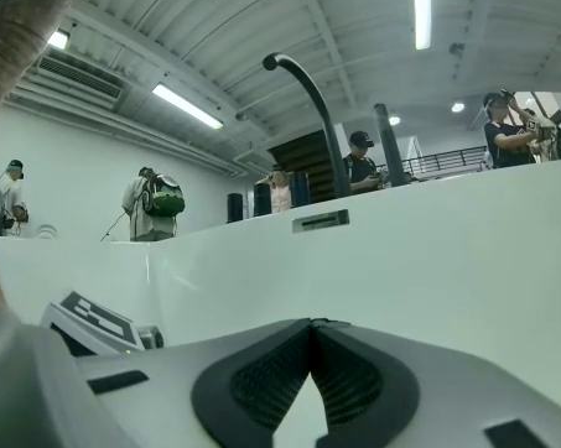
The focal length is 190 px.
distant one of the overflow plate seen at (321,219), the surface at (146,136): the surface at (146,136)
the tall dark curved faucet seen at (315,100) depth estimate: 37 cm
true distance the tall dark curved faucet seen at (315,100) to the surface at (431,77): 334 cm
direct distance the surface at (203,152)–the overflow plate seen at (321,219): 387 cm
